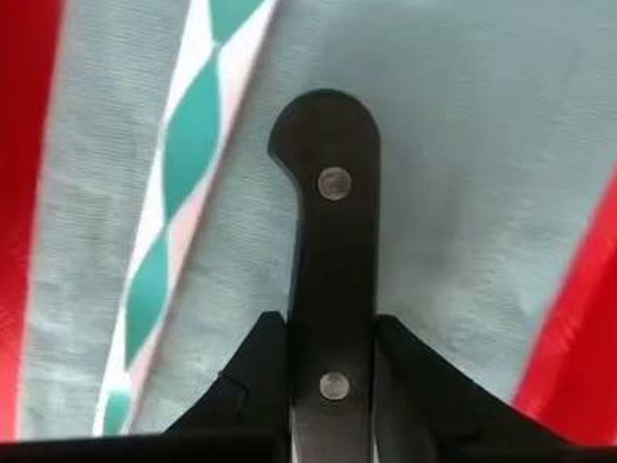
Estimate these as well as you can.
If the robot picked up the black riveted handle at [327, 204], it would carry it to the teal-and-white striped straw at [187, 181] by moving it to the left in the frame.
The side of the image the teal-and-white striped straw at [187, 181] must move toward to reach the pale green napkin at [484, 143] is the right.
